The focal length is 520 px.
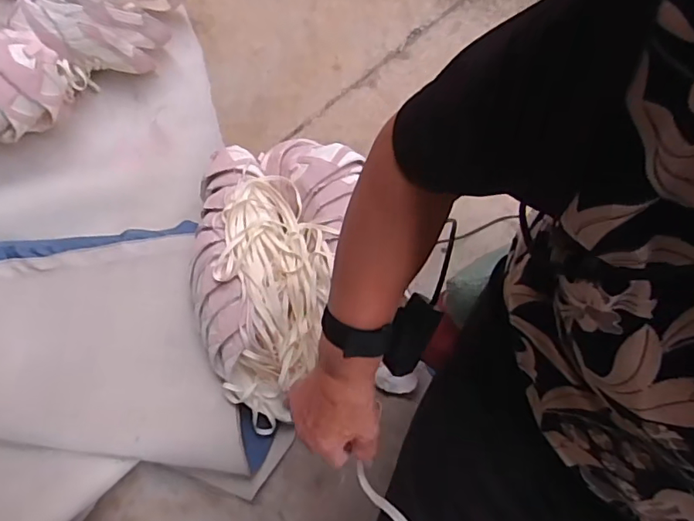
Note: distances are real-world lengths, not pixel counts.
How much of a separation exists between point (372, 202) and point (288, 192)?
0.474 m

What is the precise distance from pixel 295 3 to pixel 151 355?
30.48 inches

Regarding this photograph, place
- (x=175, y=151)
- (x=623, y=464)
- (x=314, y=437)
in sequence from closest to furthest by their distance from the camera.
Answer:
(x=623, y=464) < (x=314, y=437) < (x=175, y=151)

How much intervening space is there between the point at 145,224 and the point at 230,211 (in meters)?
0.262

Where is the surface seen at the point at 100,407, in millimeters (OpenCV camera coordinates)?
(-367, 219, 776)

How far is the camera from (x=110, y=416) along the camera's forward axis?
77.3 centimetres

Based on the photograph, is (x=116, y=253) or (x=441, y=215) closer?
(x=441, y=215)

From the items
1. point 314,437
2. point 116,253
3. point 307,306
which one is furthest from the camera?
point 116,253

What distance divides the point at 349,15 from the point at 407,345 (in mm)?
871

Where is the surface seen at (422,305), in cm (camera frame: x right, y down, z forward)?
(6.5, 3.9, 44.8)

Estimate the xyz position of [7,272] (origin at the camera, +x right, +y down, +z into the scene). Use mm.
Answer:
(-591, 21, 909)

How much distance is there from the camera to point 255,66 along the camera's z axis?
1.053 metres

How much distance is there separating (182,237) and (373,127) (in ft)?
1.331

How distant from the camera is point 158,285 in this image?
869 millimetres

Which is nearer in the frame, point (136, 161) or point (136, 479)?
point (136, 479)

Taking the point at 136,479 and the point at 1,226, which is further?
the point at 1,226

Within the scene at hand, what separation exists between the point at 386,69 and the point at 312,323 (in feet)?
1.825

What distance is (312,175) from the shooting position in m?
0.811

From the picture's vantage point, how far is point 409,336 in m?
0.434

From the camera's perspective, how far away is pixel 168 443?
0.769m

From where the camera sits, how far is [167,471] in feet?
2.679

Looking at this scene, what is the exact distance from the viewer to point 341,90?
1.038 m

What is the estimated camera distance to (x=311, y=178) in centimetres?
81.1
